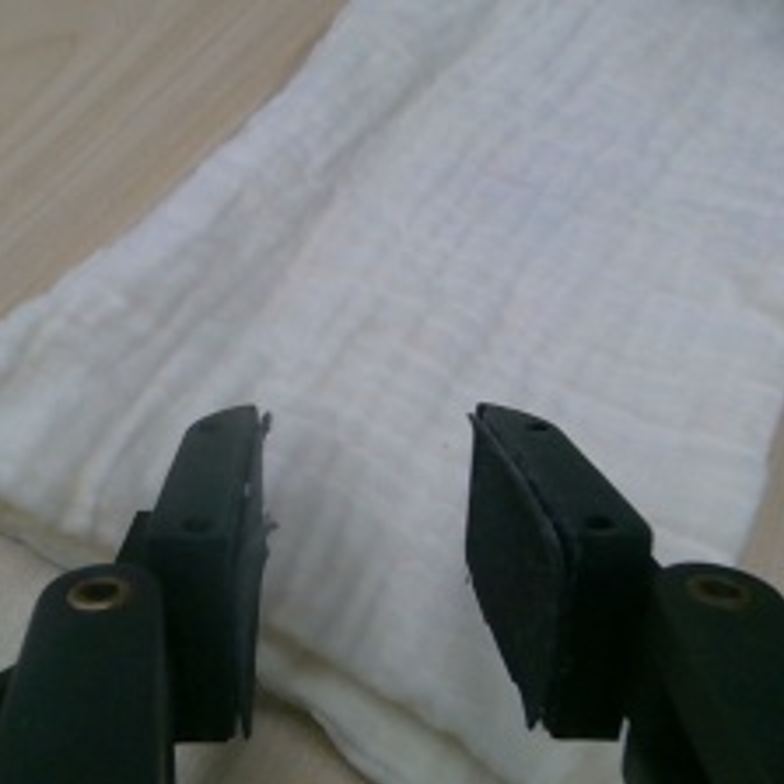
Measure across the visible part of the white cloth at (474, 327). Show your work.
Real span ≈ 14.2 cm
Opposite edges: (173, 193), (764, 458)
Apparent span = √((764 - 173)² + (458 - 193)²) = 648 px
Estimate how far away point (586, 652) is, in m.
0.07
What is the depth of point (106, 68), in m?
0.19
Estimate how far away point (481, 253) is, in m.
0.18
